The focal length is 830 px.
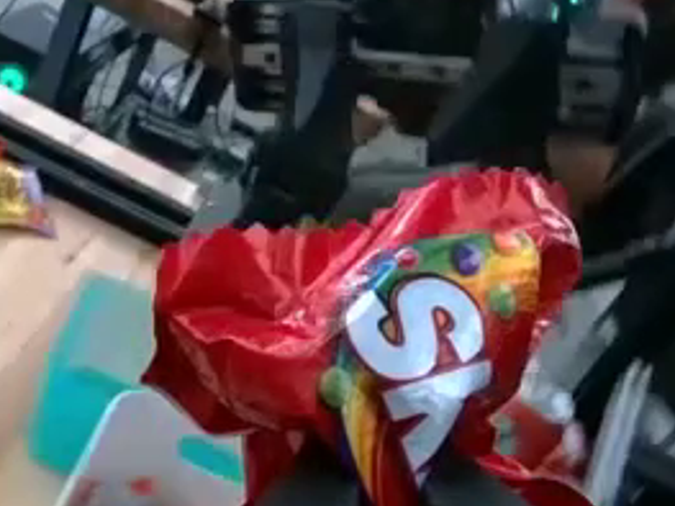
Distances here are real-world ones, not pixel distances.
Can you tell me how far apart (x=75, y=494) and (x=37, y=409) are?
0.309ft

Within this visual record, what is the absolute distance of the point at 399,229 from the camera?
10.9 centimetres

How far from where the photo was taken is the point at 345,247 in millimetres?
110

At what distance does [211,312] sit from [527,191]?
45 mm

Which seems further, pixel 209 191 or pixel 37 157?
pixel 209 191

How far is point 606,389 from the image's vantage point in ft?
2.63

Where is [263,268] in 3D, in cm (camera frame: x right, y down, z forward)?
(-1.0, 0.2, 11.0)

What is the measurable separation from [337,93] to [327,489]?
292mm

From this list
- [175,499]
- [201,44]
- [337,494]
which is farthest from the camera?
[201,44]

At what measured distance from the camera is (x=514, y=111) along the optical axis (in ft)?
1.15

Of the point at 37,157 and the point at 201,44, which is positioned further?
the point at 201,44

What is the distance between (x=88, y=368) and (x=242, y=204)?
30.4cm

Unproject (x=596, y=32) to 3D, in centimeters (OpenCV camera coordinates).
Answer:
(10.4, -8.8, 34.8)

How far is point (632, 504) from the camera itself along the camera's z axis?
0.84m

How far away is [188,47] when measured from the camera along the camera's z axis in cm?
174.3

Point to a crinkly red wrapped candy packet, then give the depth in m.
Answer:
(373,360), 0.096 m

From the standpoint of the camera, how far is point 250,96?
16.13 inches

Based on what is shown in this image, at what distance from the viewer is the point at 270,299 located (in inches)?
4.23
